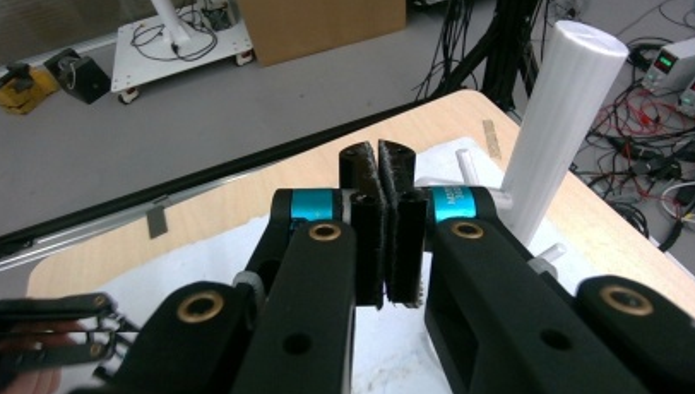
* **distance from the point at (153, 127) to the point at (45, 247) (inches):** 24.1
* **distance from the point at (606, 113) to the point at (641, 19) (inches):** 27.7
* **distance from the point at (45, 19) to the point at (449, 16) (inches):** 84.8
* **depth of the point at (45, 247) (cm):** 120.5
